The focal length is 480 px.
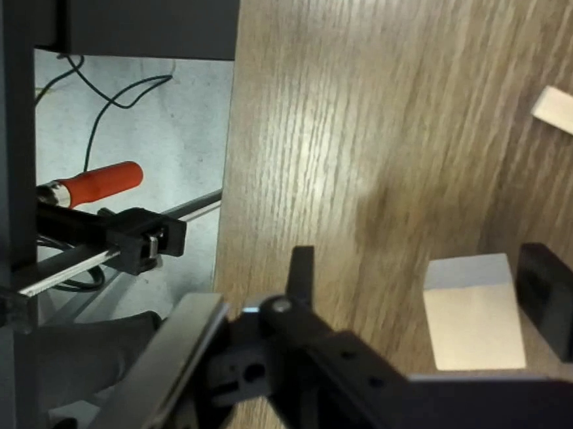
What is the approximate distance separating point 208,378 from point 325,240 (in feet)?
0.337

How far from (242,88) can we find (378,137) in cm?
5.9

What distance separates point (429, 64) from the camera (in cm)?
16.7

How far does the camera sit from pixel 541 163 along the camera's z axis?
0.526 feet

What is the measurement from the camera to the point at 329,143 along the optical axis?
0.620ft

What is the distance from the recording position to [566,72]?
0.150 m

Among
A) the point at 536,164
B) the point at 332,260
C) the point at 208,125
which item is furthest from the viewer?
the point at 208,125

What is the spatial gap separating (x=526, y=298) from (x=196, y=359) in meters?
0.109

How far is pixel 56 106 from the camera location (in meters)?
1.180

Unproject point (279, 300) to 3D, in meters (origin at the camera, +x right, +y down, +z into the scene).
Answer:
(-0.001, 0.022, 0.121)

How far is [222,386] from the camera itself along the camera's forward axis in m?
0.109

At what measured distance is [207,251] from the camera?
3.647 ft

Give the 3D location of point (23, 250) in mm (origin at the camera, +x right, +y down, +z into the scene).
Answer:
(-127, 17, 251)

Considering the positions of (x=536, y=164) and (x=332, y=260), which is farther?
(x=332, y=260)

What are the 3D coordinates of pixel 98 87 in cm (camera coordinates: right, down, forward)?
(-41.2, -28.1, 111.7)

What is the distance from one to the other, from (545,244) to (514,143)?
0.039 meters

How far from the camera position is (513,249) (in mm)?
171

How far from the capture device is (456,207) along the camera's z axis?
0.577ft

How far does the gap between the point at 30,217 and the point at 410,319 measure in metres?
0.189

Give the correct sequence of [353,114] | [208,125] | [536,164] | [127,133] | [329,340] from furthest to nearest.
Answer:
1. [127,133]
2. [208,125]
3. [353,114]
4. [536,164]
5. [329,340]

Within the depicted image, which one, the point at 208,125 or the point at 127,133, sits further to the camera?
the point at 127,133

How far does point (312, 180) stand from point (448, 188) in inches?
2.13
